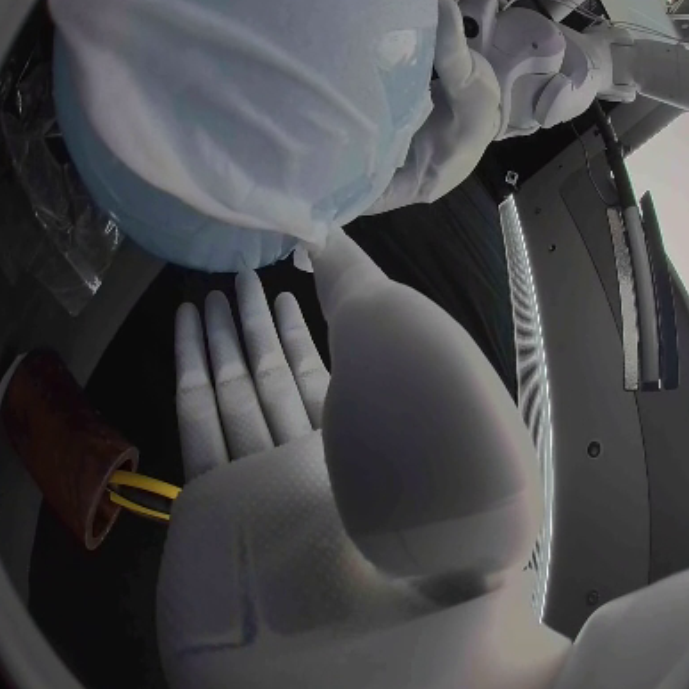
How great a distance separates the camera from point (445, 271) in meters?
1.145

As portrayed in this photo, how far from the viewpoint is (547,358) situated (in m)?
1.159

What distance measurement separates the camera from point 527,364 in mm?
1253

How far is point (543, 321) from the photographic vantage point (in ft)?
4.205

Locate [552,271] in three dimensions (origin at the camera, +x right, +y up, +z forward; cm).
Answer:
(157.8, 41.0, 134.7)

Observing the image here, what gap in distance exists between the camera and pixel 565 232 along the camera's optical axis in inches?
52.63

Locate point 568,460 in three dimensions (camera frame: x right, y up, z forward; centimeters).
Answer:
(108.3, -49.7, 81.5)

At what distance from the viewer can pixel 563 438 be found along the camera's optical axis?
0.886m

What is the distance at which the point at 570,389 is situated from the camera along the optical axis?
95.0cm

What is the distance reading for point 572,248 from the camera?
4.057 feet

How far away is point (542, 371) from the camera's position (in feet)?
3.763
